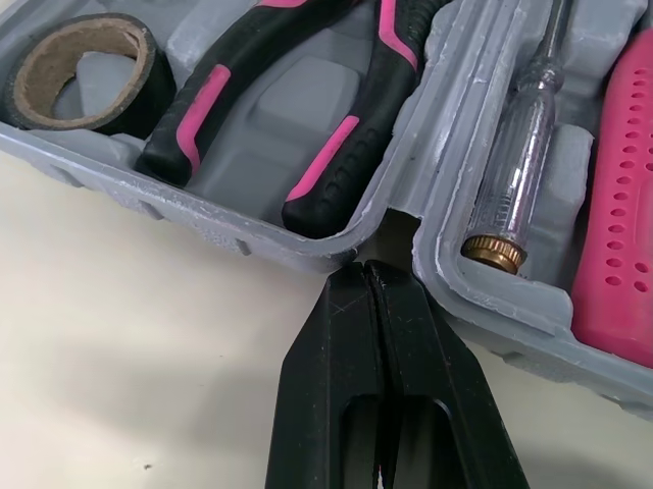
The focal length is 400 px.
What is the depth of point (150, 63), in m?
0.108
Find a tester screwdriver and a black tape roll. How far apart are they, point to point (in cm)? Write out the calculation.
Tester screwdriver: at (520, 131), depth ≈ 10.1 cm
Black tape roll: at (82, 62), depth ≈ 11.5 cm
Offset in the image plane ≈ 12.3 cm
Depth offset = 11.5 - 10.1 = 1.4 cm
Distance = √(offset in the image plane² + depth offset²) = √(12.3² + 1.4²) = 12.4 cm
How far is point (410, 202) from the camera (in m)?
0.082
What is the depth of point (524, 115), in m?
0.104
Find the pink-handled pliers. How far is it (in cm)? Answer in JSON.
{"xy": [352, 165], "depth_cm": 8.8}
